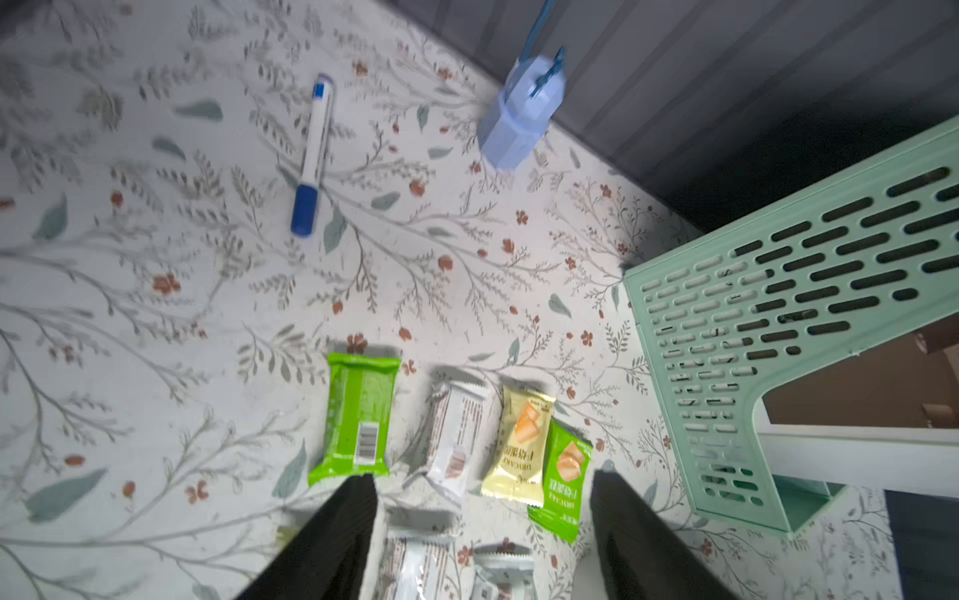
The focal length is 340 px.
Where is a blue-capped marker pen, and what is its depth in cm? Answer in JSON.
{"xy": [314, 155], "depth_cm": 27.8}
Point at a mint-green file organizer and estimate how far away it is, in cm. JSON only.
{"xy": [777, 322], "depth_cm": 27.9}
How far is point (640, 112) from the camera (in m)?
0.424
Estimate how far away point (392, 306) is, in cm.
28.8
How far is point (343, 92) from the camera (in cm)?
32.2
